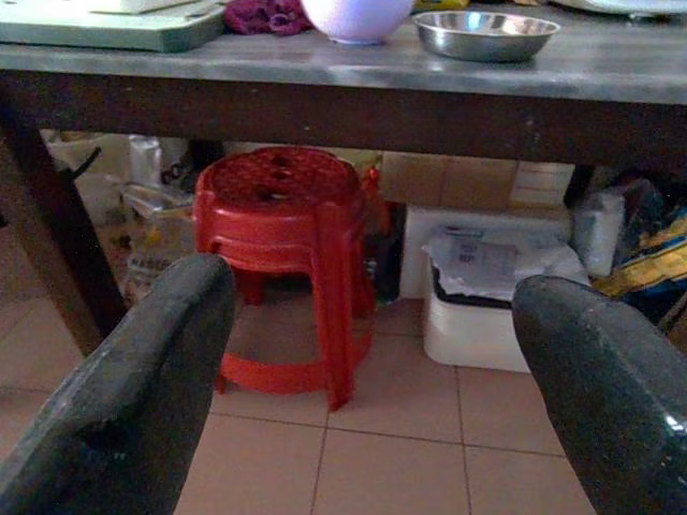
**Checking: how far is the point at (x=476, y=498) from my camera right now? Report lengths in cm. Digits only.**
79.3

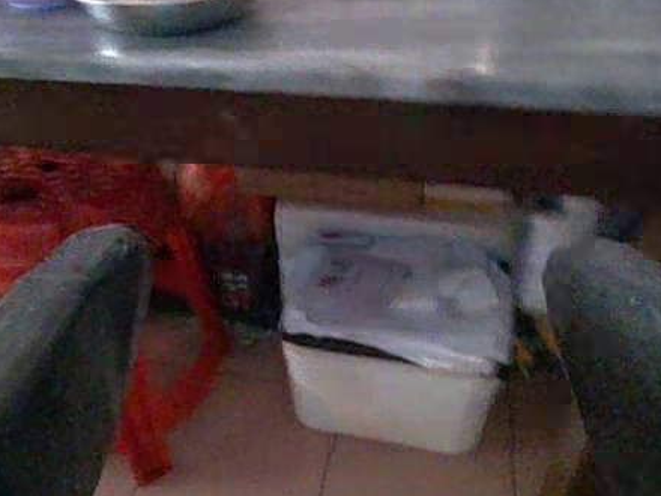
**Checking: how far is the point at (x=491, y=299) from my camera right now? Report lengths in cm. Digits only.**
85.8

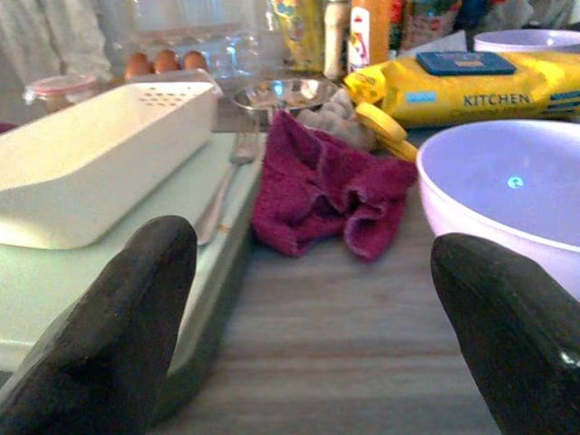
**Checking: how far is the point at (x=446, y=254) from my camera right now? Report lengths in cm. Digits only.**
9.2

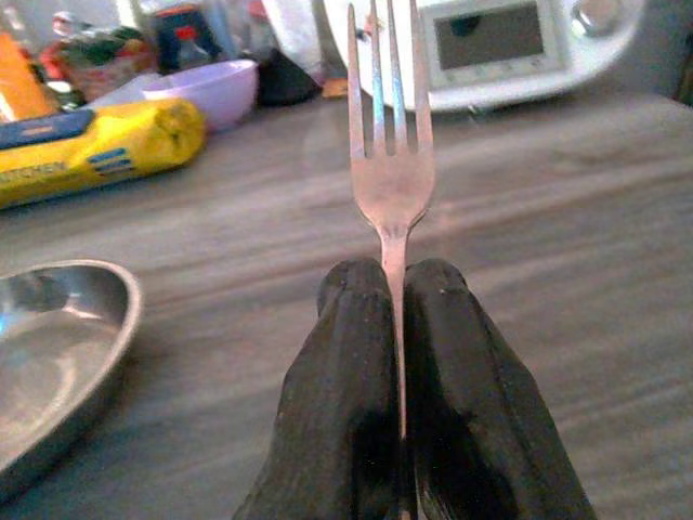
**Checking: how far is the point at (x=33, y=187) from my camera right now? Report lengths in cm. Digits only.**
38.8

